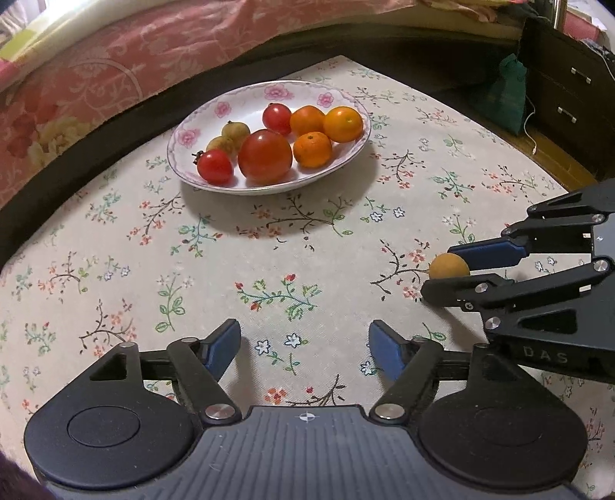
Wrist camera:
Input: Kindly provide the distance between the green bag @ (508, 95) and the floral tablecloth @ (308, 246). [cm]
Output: 105.1
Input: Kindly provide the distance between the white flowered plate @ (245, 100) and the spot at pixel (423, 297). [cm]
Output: 27.2
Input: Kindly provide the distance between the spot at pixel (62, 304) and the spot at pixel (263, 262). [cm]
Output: 18.7
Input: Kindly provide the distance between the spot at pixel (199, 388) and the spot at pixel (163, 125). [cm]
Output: 33.2
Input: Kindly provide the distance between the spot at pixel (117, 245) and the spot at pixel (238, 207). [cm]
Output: 11.5
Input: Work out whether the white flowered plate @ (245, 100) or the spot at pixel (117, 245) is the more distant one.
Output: white flowered plate @ (245, 100)
